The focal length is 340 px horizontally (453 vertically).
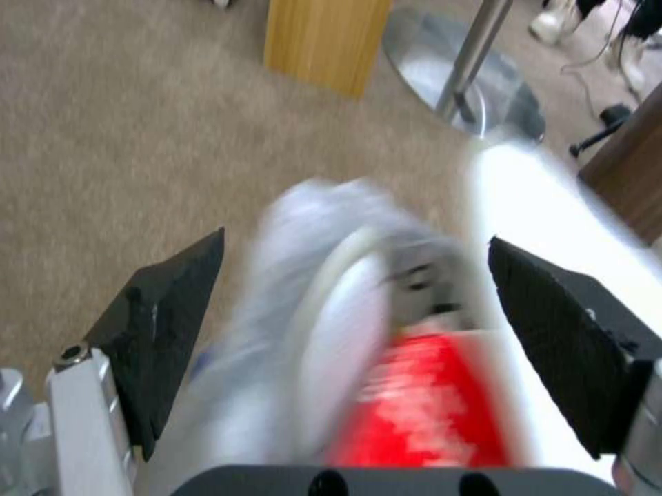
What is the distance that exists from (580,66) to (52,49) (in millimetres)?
1907

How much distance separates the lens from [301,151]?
66.4cm

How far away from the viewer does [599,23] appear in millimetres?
2041

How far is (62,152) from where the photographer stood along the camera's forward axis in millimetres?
509

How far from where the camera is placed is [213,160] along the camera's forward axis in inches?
23.10

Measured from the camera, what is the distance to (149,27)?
0.71m

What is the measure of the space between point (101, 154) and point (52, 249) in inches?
5.74

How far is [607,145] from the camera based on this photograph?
90.8cm

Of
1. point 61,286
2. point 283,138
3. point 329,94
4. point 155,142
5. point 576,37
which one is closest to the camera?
point 61,286

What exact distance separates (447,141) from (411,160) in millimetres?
150

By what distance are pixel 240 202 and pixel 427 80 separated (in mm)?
650

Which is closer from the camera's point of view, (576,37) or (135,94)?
(135,94)

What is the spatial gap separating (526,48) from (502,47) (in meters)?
0.17

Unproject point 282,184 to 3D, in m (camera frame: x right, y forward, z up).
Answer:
(-0.087, 0.609, 0.087)

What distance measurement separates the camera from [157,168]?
0.55m

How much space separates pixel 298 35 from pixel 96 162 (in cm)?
42.6

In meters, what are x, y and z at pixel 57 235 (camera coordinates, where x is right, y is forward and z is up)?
(-0.368, 0.447, 0.013)

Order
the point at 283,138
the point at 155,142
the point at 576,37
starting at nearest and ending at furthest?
the point at 155,142 → the point at 283,138 → the point at 576,37

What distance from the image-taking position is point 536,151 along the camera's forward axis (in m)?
0.98

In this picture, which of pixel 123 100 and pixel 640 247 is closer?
pixel 123 100

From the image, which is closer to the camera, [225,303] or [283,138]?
[225,303]

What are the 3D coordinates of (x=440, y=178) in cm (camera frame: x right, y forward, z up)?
(25.0, 76.4, 12.0)

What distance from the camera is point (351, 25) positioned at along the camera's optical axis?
0.70 m
